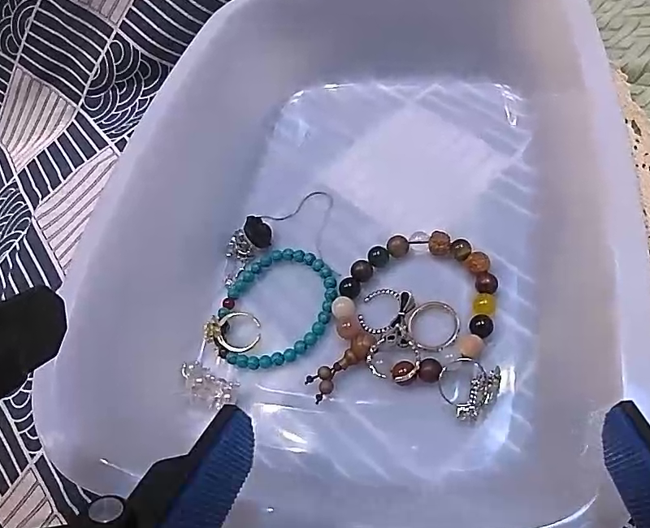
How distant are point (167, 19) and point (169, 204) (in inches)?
6.45

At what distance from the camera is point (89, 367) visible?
178 millimetres

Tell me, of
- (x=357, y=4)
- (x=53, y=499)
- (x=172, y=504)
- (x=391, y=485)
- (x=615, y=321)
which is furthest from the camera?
(x=357, y=4)

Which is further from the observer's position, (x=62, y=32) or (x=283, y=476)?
(x=62, y=32)

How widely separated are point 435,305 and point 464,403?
1.79 inches

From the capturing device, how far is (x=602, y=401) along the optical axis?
120mm

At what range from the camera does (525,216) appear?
0.727ft

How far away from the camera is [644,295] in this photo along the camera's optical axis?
0.122 metres

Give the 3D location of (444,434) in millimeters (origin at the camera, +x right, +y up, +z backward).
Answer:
(45, -66, -182)

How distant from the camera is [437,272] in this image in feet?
0.719

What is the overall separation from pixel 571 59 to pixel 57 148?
355mm

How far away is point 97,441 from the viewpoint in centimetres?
16.2

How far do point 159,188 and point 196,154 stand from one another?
1.25 inches

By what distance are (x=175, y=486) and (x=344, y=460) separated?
0.117 metres

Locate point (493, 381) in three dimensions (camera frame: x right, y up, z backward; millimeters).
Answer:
(65, -47, -185)

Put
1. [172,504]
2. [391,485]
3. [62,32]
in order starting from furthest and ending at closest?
1. [62,32]
2. [391,485]
3. [172,504]

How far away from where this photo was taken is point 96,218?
0.200 m

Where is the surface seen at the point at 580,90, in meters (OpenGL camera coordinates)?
(0.101, 0.072, -0.175)

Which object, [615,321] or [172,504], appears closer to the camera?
[172,504]

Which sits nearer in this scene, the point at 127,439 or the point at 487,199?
the point at 127,439

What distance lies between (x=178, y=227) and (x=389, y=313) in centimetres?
10.6

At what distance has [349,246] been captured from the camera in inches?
9.44

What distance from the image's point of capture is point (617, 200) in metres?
0.140
